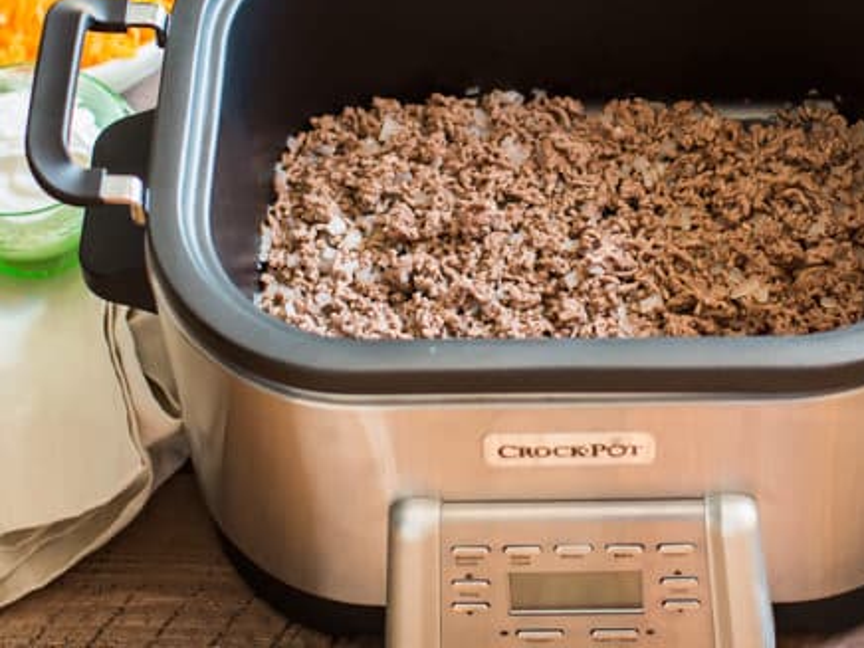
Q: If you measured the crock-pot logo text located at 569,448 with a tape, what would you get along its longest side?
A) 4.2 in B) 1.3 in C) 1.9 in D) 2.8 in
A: D
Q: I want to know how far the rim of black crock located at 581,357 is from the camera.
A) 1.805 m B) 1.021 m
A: B
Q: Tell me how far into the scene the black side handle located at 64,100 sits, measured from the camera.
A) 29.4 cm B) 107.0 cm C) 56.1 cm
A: B
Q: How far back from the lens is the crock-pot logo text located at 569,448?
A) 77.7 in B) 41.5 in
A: B
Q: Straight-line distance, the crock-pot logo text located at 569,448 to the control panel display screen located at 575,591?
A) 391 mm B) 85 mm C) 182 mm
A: B
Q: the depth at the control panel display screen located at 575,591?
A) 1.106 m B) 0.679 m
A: A
